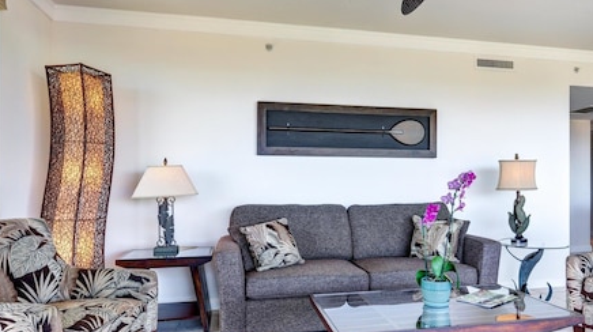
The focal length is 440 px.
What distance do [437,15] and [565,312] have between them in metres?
2.47

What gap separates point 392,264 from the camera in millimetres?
3047

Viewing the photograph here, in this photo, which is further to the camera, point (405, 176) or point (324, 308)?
point (405, 176)

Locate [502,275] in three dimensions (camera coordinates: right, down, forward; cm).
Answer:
(198, 105, 398)

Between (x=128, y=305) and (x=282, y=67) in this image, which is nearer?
(x=128, y=305)

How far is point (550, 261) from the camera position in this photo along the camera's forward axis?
407 cm

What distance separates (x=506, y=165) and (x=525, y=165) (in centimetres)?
15

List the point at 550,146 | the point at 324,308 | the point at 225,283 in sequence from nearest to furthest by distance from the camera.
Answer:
the point at 324,308 → the point at 225,283 → the point at 550,146

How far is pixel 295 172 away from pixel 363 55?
123 cm

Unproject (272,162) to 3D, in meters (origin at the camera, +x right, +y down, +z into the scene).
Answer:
(-0.19, -0.03, 3.76)

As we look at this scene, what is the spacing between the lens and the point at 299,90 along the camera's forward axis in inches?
150

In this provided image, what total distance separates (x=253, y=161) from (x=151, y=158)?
0.81 metres

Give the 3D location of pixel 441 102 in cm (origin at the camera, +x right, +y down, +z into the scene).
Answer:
(137, -60, 400)

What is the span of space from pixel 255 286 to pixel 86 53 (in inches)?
91.6

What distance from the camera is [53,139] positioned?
3.19 m

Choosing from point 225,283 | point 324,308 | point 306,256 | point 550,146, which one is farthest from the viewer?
point 550,146

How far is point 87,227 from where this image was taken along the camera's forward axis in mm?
3189

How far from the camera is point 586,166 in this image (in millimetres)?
6410

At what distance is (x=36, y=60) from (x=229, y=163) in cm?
155

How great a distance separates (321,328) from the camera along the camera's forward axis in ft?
9.44

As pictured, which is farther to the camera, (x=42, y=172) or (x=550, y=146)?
(x=550, y=146)

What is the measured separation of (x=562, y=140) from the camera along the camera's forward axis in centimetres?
417

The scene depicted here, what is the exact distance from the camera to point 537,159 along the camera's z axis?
4.13 m
